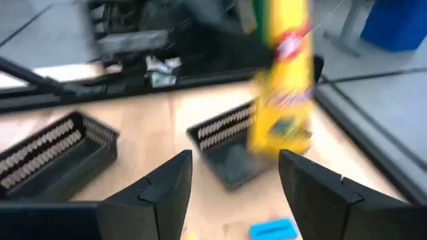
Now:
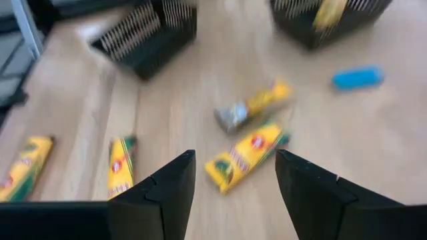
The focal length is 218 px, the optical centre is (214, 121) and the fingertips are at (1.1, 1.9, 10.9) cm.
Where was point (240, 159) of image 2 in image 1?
out of view
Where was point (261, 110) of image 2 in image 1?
out of view
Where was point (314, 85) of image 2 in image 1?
[231, 233]
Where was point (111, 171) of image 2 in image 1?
out of view
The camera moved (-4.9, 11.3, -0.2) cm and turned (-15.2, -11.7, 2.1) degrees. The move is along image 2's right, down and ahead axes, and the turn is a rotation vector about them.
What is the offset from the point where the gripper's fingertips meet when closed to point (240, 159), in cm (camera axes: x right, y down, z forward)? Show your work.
Match in image 1: out of view, so can't triangulate
Estimated depth ≈ 22.3 cm
Right of the camera = (x - centre x) * depth / focal length = (240 - 214) * 22.3 / 218 = 2.7 cm
Down from the camera = (y - centre y) * depth / focal length = (159 - 121) * 22.3 / 218 = 3.9 cm
Offset = (right, down, depth) - fingertips = (2.7, 3.9, 22.3) - (1.1, 1.9, 10.9) = (1.6, 2.0, 11.4) cm
Would the fingertips close on that exact spot? no
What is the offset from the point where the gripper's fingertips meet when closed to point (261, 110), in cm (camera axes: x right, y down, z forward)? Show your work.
Match in image 1: out of view, so can't triangulate
Estimated depth ≈ 25.9 cm
Right of the camera = (x - centre x) * depth / focal length = (261 - 214) * 25.9 / 218 = 5.6 cm
Down from the camera = (y - centre y) * depth / focal length = (110 - 121) * 25.9 / 218 = -1.3 cm
Offset = (right, down, depth) - fingertips = (5.6, -1.3, 25.9) - (1.1, 1.9, 10.9) = (4.5, -3.2, 15.0) cm
Would the fingertips close on that exact spot? no
